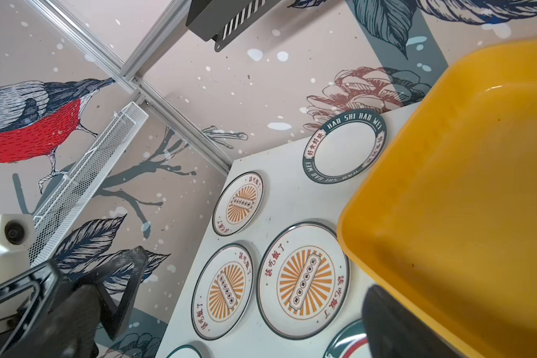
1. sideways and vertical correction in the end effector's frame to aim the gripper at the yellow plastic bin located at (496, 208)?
Right 0.320 meters, down 0.120 meters.
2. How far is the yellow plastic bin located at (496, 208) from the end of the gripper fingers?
0.391 meters.
